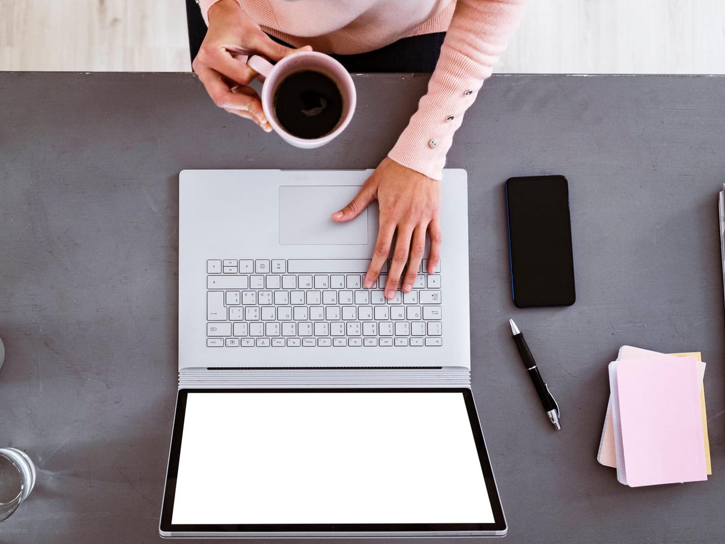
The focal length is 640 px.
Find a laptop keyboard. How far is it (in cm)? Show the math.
Location: (317, 306)
Edge pixels: (207, 299), (440, 313)
Size in pixels = sqrt((440 - 207)^2 + (313 - 299)^2) = 233 px
Real size: about 27.6 cm
Distance = focal length * real size / size in pixels = 640 * 27.6 / 233 = 75.8 cm
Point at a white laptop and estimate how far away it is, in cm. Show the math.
Location: (320, 370)
Edge pixels: (247, 172), (383, 536)
Size in pixels = sqrt((383 - 247)^2 + (536 - 172)^2) = 389 px
Real size: about 45.1 cm
Distance = focal length * real size / size in pixels = 640 * 45.1 / 389 = 74.2 cm
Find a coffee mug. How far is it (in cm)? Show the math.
Location: (306, 96)
Edge pixels: (251, 56), (345, 128)
Size in pixels = sqrt((345 - 251)^2 + (128 - 56)^2) = 118 px
Real size: about 11.6 cm
Distance = focal length * real size / size in pixels = 640 * 11.6 / 118 = 62.9 cm
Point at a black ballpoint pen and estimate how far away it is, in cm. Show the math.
Location: (536, 377)
Edge pixels: (510, 319), (560, 428)
Size in pixels = sqrt((560 - 510)^2 + (428 - 319)^2) = 120 px
Real size: about 14.0 cm
Distance = focal length * real size / size in pixels = 640 * 14.0 / 120 = 74.7 cm
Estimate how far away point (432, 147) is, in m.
0.746
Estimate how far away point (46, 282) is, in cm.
77.3
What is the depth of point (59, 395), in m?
0.757
